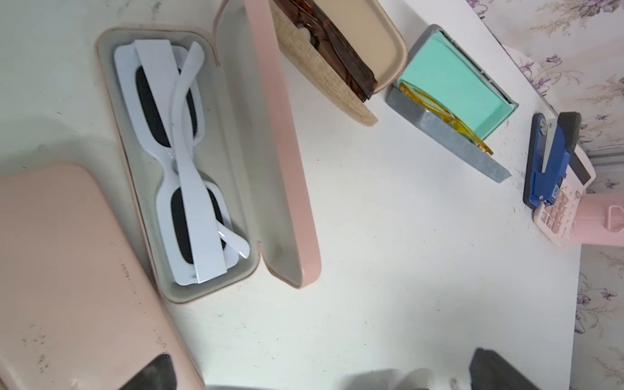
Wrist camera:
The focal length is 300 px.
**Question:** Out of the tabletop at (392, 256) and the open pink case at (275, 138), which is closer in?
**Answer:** Pretty sure it's the open pink case.

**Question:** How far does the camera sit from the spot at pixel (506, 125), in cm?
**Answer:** The depth is 44.8 centimeters.

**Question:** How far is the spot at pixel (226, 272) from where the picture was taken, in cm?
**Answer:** Close to 22.4 centimeters.

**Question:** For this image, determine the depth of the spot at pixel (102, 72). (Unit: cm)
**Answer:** The depth is 19.5 centimeters.

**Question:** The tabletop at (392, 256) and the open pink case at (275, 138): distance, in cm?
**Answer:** Around 19.8 centimeters.

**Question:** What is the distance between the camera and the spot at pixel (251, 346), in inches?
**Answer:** The camera is 9.3 inches from the spot at pixel (251, 346).

